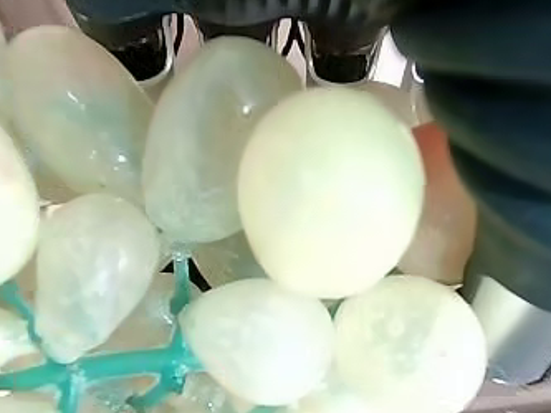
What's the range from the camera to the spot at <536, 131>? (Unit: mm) about 48 mm
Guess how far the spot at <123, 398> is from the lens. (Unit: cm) about 9.1 cm
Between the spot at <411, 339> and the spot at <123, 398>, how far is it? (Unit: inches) about 2.1 in
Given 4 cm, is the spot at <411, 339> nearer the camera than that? no
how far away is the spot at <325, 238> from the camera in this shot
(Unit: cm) about 6.9 cm
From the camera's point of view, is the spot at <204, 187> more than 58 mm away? yes
